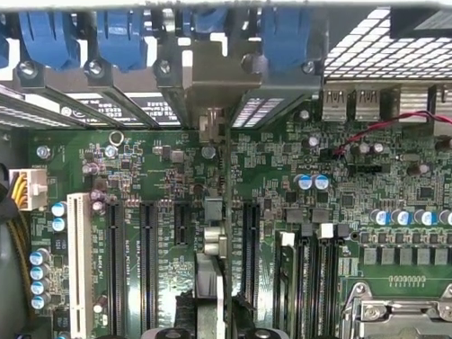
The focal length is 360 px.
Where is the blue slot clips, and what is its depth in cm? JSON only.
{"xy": [122, 33], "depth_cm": 8.7}
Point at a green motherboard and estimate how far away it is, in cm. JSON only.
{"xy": [375, 183], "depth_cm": 20.8}
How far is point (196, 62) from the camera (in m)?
0.102
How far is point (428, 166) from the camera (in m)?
0.206
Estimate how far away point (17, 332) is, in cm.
20.2
